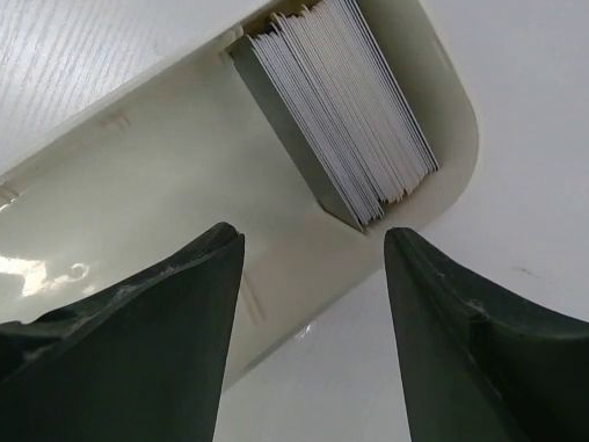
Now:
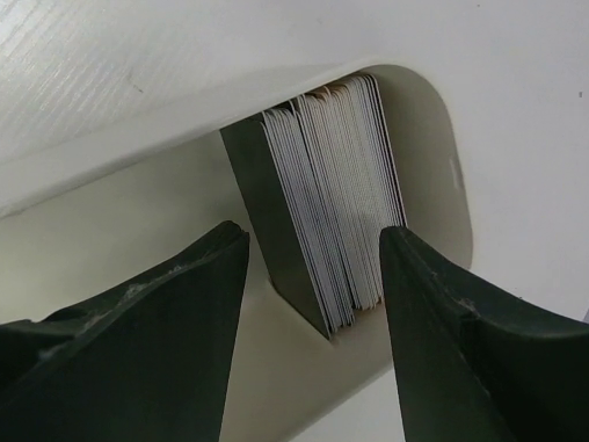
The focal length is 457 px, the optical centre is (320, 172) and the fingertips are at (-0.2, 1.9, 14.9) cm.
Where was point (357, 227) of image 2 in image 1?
[367, 131]
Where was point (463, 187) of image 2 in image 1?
[452, 66]
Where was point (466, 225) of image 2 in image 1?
[467, 105]
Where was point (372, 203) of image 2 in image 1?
[376, 104]
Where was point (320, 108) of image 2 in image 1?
[303, 26]
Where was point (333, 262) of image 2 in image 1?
[351, 165]
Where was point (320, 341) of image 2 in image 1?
[354, 234]
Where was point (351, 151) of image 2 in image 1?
[344, 61]
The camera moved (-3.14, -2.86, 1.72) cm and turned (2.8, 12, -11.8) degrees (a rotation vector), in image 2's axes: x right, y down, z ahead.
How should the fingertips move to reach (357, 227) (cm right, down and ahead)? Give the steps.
Match in image 1: (367, 131)
Lens distortion: small
With the camera's turn undone = (367, 131) rotated by (-2.8, -12, 11.8) degrees = (277, 154)
Shift in x = 277 - 357 = -80 px
Pixels from centre = 277 - 320 = -43 px
Depth = (focal length * move right - pixels from centre * move ahead) / shift = (457 * (-3.14) - (-43) * 1.72) / (-80) = (-1434.98 - (-73.96)) / (-80) = -1361.02 / (-80) = 17.0 cm
Right of the camera = (x - centre x) * depth / focal length = (357 - 320) * 17.0 / 457 = 1.4 cm
Down from the camera = (y - centre y) * depth / focal length = (227 - 172) * 17.0 / 457 = 2.0 cm
Offset = (right, down, depth) - fingertips = (1.4, 2.0, 17.0) - (-0.2, 1.9, 14.9) = (1.6, 0.1, 2.1) cm
Is that point where the fingertips would close? maybe
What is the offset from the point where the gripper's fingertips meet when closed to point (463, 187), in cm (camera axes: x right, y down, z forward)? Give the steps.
Match in image 1: (452, 66)
Lens distortion: small
With the camera's turn undone = (452, 66) rotated by (-2.8, -12, 11.8) degrees = (368, 111)
Shift in x = 368 - 463 = -95 px
Pixels from centre = 368 - 320 = 48 px
Depth = (focal length * move right - pixels from centre * move ahead) / shift = (457 * (-3.14) - 48 * 1.72) / (-95) = (-1434.98 - 82.56) / (-95) = -1517.54 / (-95) = 16.0 cm
Right of the camera = (x - centre x) * depth / focal length = (463 - 320) * 16.0 / 457 = 5.0 cm
Down from the camera = (y - centre y) * depth / focal length = (187 - 172) * 16.0 / 457 = 0.5 cm
Offset = (right, down, depth) - fingertips = (5.0, 0.5, 16.0) - (-0.2, 1.9, 14.9) = (5.2, -1.4, 1.1) cm
Is that point where the fingertips would close? no
